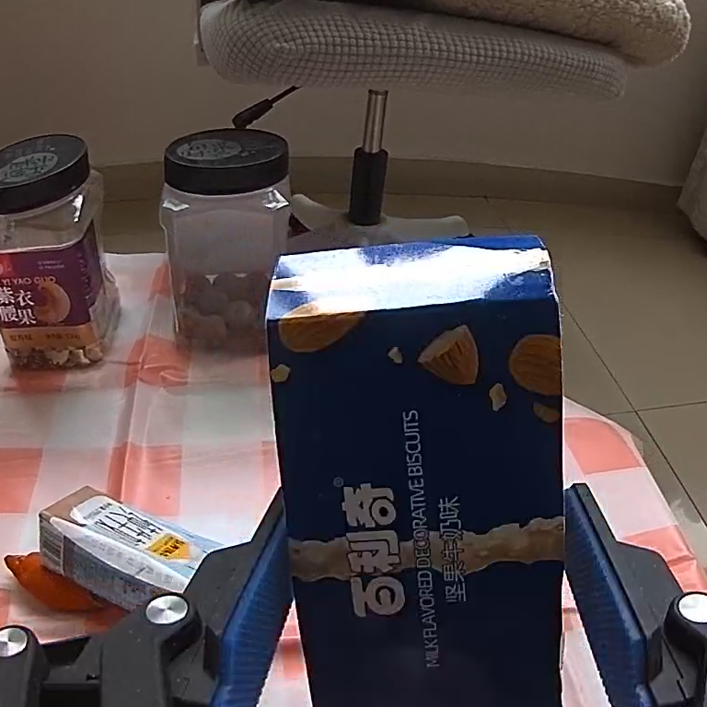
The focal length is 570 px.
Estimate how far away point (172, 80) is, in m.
1.035
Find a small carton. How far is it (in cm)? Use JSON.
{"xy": [120, 548], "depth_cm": 24.2}
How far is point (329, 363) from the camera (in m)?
0.101
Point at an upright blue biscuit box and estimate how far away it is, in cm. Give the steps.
Position in the image: (423, 451)
Edges: (282, 498), (561, 473)
Size in pixels = √((561 - 282)² + (498 - 473)²) = 280 px
Actual size ≈ 5.3 cm
Depth = focal length · actual size / size in pixels = 570 · 5.3 / 280 = 10.8 cm
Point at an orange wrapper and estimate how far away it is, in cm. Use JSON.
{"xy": [46, 575], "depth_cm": 24.5}
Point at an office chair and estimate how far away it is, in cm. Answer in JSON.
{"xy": [410, 37], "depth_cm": 43.9}
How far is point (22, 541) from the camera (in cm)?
27.7
